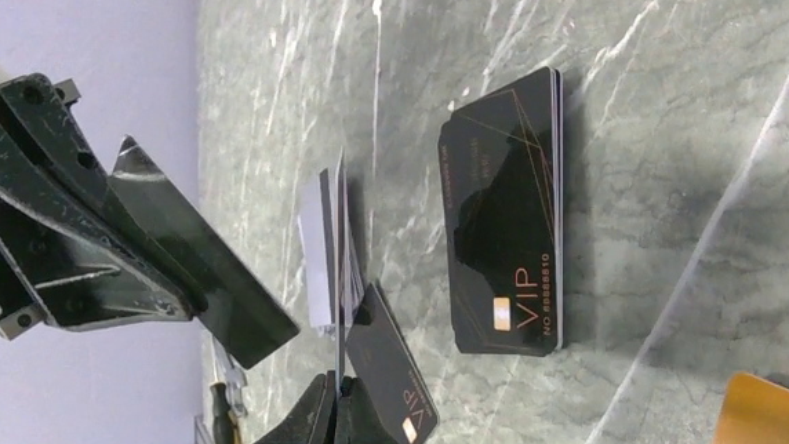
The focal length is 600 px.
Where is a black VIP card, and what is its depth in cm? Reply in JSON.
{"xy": [500, 149], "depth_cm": 19.8}
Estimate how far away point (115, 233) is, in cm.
23.4
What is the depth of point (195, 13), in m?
0.737
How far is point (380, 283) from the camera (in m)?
0.306
